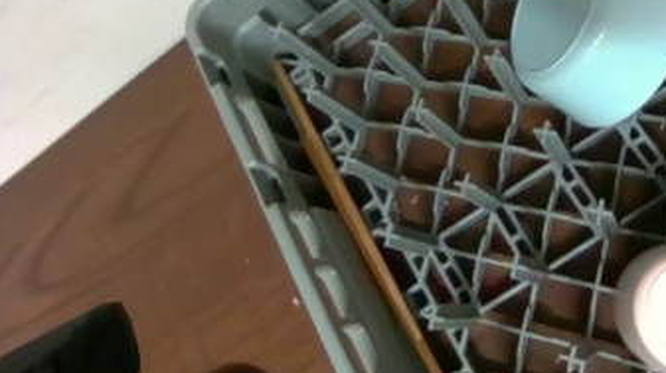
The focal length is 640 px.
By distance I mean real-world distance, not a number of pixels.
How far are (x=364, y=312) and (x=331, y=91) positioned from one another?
0.173 meters

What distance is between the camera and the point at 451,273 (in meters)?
0.429

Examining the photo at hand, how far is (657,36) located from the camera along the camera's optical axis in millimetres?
299

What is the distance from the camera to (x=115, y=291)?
57.2 centimetres

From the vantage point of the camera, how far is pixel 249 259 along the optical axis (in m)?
0.519

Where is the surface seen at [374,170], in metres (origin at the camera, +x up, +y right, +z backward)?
(0.012, 0.031, -0.461)

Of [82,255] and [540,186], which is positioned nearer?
[540,186]

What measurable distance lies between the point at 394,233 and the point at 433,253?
3.1 centimetres

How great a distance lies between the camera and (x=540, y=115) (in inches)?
16.46

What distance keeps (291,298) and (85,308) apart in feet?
0.635

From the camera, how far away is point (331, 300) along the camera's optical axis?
381mm

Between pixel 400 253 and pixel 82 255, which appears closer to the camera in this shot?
pixel 400 253

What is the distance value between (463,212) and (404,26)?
0.153 meters

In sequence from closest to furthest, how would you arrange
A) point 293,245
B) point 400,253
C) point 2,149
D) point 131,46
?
point 293,245 < point 400,253 < point 131,46 < point 2,149

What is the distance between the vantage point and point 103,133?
612 millimetres

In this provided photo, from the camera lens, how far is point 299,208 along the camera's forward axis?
422mm

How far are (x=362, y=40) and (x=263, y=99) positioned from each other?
88 millimetres

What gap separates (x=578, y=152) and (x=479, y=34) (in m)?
0.106

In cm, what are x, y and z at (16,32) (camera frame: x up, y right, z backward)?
(11.7, -23.4, -51.2)

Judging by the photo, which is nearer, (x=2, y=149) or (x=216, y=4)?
(x=216, y=4)

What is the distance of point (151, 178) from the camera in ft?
1.898

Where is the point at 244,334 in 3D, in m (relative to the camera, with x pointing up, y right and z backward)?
(-0.110, -0.063, -0.509)

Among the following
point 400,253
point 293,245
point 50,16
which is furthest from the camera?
point 50,16
